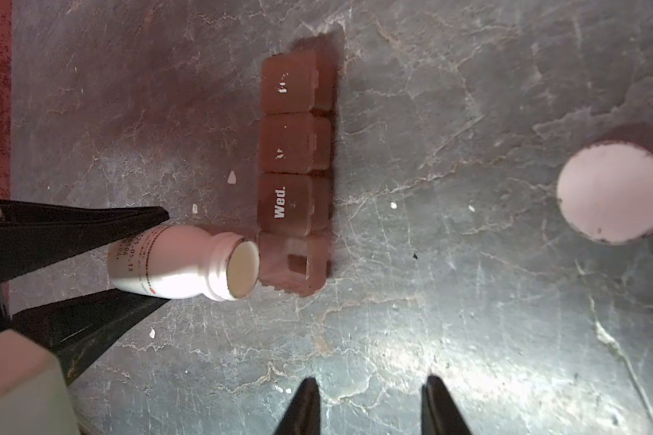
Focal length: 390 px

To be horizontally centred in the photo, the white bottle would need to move right.
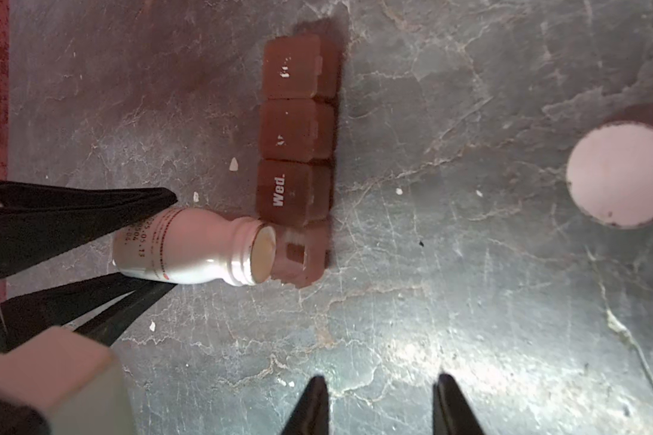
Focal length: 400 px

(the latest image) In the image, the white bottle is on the left.
